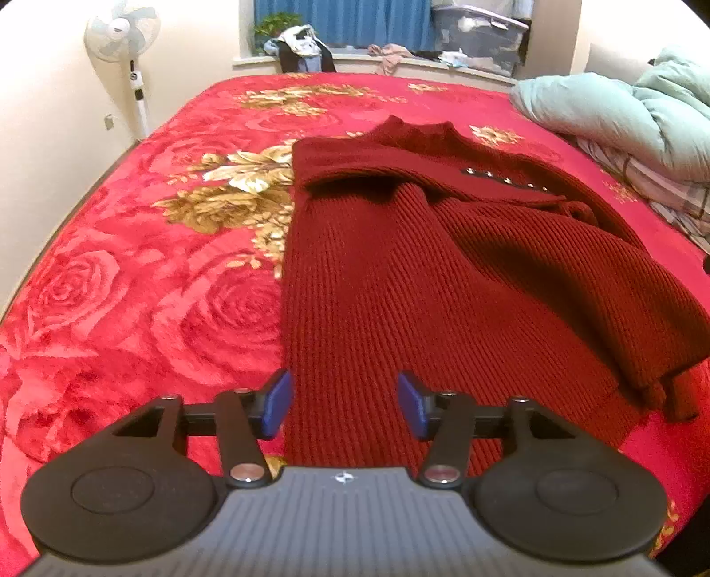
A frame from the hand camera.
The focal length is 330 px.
**Question:** camera to point (334, 227) distance pls
In cm, please. Round it. Reply in plain English.
**Answer:** Close to 37cm.

**Question:** What distance is point (467, 77) from the camera at? In cm, please. Round it. Reply in plain English.
**Answer:** Around 170cm.

**Question:** Is point (378, 39) nearer the camera than point (116, 59) is?
**Answer:** No.

**Question:** whats closer to the camera point (367, 13) or point (612, 274)
Reply in plain English.
**Answer:** Looks like point (612, 274).

**Question:** Point (116, 59) to point (378, 39), how far? In cm, please. Round it. Reply in plain English.
**Answer:** 186cm

**Question:** Tell me the distance from the viewpoint to point (125, 271). In cm, please. Round it. Reply in plain English.
**Answer:** 32cm or so.

**Question:** Quick check: how far is point (367, 13) from point (467, 77)? In cm, please. Round it. Reply in plain English.
**Answer:** Just about 96cm.

